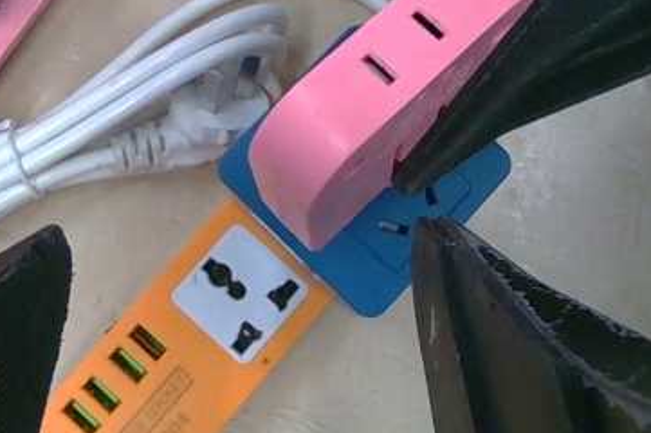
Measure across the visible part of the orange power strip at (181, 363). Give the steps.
Actual size ≈ 4.9 cm
Edge pixels: (125, 312), (236, 412)
Size in the image = √((236 - 125)² + (412 - 312)²) = 149 px
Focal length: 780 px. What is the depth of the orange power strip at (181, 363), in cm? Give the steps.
Depth = focal length · actual size / size in the image = 780 · 4.9 / 149 = 25.7 cm
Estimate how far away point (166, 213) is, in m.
0.291
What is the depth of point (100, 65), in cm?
30.0
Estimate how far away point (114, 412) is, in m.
0.248
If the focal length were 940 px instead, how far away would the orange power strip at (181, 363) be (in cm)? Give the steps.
Depth = focal length · actual size / size in the image = 940 · 4.9 / 149 = 30.9 cm
